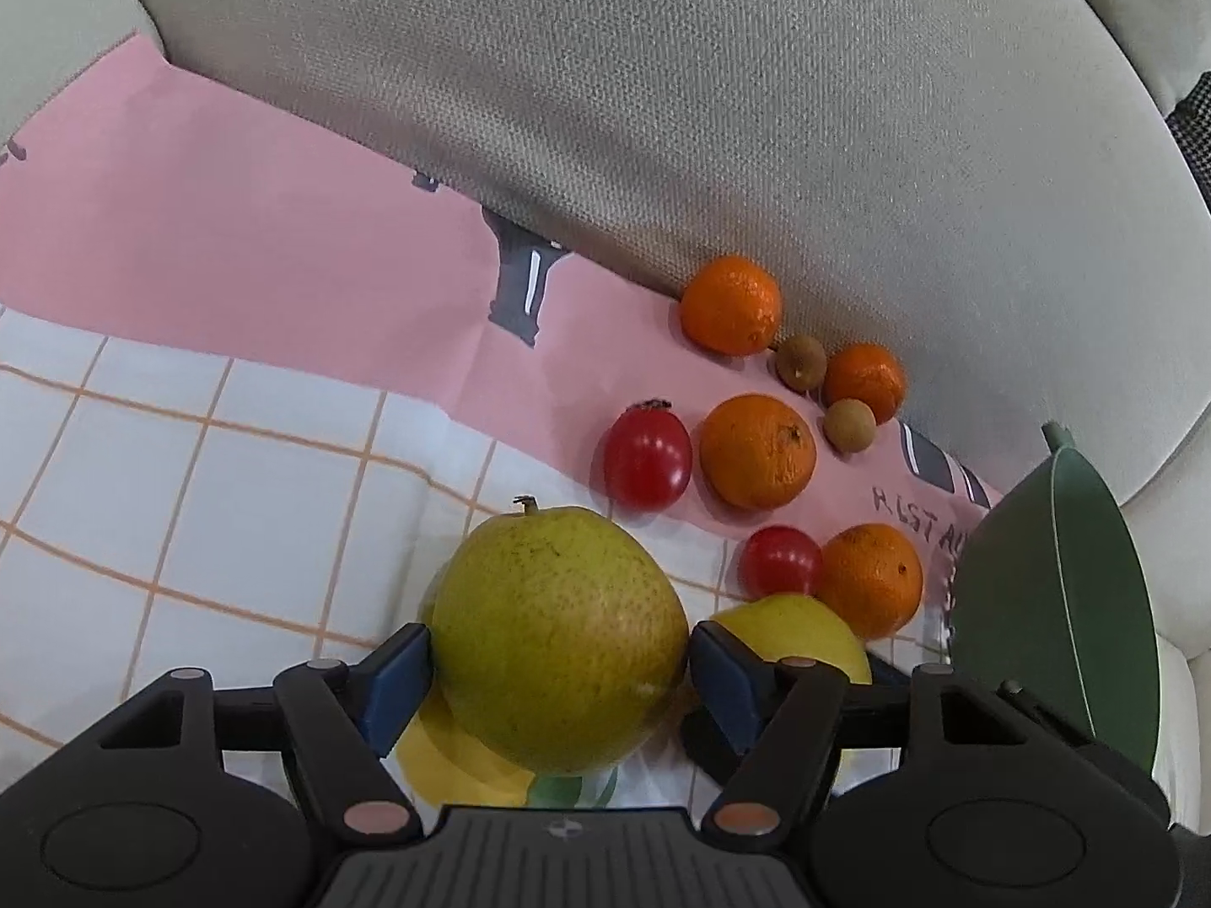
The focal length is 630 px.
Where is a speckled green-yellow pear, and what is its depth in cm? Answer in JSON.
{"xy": [562, 640], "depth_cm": 11.5}
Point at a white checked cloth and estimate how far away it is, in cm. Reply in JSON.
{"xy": [98, 513], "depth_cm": 11.5}
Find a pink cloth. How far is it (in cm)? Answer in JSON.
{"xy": [266, 260], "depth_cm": 16.5}
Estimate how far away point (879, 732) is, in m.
0.085
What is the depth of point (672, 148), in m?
0.229
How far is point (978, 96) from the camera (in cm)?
19.7
